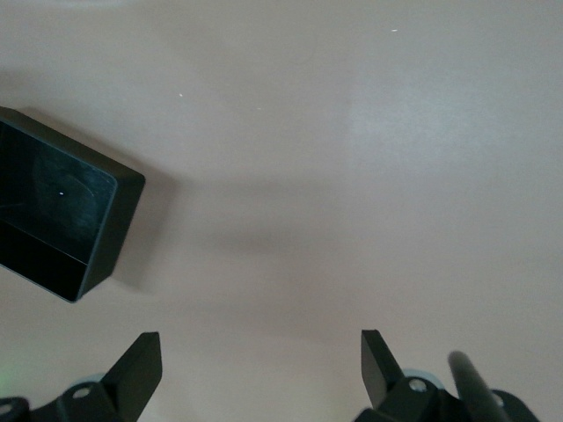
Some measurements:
Looking at this photo, what's the depth of the tray at (110, 236) (m)? Digits only.

0.587

Where along the depth axis is point (187, 249), counting from the camera (m)? Digits only.

0.643

Estimate how far from the lens point (488, 356) is. (in m) Digits only.

0.583

ok so point (510, 105) and point (131, 164), which one is further away from the camera in this shot

point (131, 164)

Is it the case that point (36, 202) is closer to the camera than point (264, 124)? Write 1 for yes and 0 for no.

0

What's the camera depth reading for point (392, 26) (m)? Digits only.

0.517

What is the direct line distance between the tray at (110, 236) and point (510, 105) (m)? Digits only.

0.680

